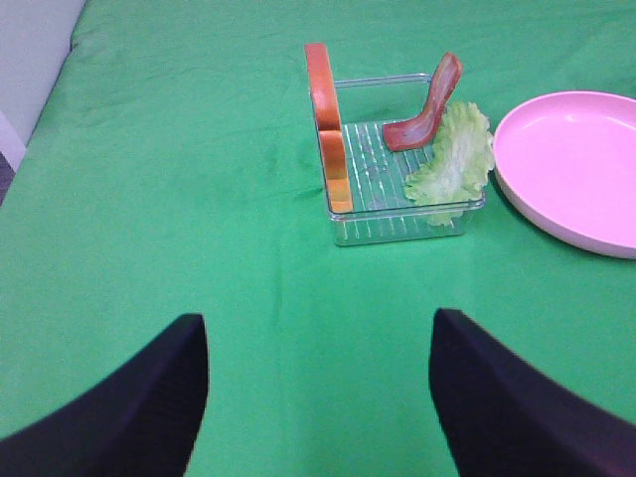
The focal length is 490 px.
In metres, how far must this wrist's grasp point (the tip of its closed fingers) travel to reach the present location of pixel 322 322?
0.279

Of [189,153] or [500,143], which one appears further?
[189,153]

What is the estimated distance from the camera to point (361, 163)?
51.3 cm

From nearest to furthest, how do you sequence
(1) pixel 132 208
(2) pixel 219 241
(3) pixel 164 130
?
(2) pixel 219 241, (1) pixel 132 208, (3) pixel 164 130

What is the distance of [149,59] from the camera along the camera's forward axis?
655mm

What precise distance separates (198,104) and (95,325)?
0.293 meters

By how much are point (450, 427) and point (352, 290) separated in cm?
30.6

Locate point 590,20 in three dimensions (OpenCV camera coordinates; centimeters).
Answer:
(38.1, -27.3, 68.6)

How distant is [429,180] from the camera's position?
1.592 ft

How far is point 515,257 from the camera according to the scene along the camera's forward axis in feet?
1.409

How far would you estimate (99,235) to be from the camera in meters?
0.460

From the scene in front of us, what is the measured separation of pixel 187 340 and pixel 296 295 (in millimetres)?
312

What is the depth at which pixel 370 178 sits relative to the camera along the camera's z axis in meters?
0.498

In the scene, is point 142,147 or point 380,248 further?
point 142,147

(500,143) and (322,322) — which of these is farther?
(500,143)

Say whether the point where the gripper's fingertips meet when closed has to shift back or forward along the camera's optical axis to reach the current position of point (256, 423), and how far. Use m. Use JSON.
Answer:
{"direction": "forward", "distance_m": 0.224}

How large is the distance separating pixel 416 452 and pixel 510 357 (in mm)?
272

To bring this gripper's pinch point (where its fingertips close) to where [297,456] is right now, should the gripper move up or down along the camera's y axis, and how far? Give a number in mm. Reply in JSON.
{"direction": "down", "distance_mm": 129}

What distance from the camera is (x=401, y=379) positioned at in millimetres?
362

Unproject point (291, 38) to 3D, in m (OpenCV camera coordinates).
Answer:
(-0.034, -0.247, 0.680)

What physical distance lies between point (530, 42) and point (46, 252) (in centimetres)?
62.5

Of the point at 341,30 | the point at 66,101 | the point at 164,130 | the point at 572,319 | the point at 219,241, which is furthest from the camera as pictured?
the point at 341,30

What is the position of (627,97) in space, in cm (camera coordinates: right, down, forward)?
(35.7, -13.6, 56.7)

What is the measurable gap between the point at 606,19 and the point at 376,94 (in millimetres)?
395

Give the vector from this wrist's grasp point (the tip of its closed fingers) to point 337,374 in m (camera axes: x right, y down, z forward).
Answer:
(0.016, 0.085, 0.245)

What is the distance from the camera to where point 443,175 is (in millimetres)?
471

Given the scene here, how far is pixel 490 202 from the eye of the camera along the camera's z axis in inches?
18.59
